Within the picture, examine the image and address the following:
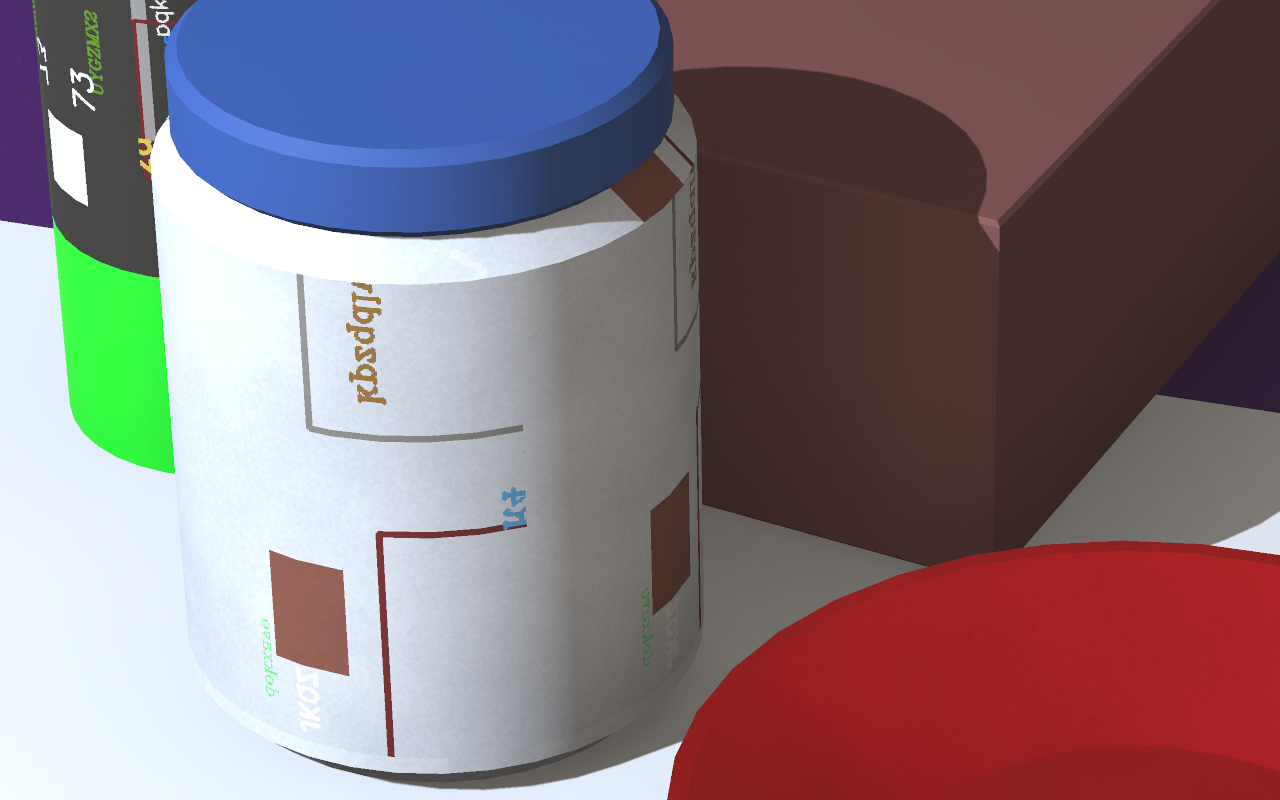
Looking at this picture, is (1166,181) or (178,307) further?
(1166,181)

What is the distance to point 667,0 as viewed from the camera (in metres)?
0.878

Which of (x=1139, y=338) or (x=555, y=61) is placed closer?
(x=555, y=61)

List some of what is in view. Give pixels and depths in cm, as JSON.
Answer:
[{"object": "jar", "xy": [433, 373], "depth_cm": 75.4}]

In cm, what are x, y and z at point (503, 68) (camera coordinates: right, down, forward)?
(-2.1, -5.1, 76.1)

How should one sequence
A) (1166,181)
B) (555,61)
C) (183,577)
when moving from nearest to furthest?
(555,61) < (183,577) < (1166,181)

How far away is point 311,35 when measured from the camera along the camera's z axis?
77.2cm

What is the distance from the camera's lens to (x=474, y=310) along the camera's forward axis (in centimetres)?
74.9

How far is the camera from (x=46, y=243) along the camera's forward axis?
952 mm

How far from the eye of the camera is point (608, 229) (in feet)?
2.480

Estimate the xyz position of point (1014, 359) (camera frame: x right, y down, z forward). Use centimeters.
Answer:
(6.2, -0.7, 82.8)

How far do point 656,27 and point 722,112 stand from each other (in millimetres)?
72

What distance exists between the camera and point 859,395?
2.753 ft

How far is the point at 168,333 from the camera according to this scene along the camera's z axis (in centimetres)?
78.5

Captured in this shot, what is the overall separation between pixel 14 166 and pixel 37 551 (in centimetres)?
13.9

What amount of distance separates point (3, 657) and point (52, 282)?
0.125 metres

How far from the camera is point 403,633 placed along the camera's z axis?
2.554ft

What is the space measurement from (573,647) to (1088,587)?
87 millimetres
